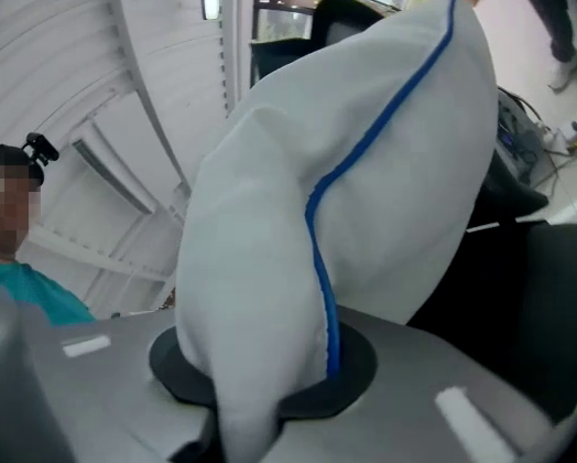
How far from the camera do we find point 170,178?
6.037 ft

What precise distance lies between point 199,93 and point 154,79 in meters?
0.870

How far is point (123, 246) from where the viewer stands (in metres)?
1.842

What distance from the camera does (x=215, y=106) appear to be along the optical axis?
7.567 ft

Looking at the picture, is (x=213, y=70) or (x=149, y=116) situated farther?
(x=213, y=70)

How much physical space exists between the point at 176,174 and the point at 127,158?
84.8cm

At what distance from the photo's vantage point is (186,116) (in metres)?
1.873

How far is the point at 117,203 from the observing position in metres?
1.493

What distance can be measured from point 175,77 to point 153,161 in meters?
1.150

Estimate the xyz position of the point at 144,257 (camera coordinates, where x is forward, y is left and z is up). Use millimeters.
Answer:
(2421, 2614, -535)

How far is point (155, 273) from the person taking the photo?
9.627 ft

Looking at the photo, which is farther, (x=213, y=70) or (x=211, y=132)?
(x=211, y=132)

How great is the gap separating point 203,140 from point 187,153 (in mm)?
418

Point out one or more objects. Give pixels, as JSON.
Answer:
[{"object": "fabric", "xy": [358, 183]}]

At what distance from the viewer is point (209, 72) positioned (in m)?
1.695

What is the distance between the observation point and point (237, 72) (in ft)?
6.511

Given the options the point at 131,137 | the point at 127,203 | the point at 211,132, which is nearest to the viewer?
the point at 131,137

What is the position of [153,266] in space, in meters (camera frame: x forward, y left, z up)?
(2.773, 2.733, -0.774)
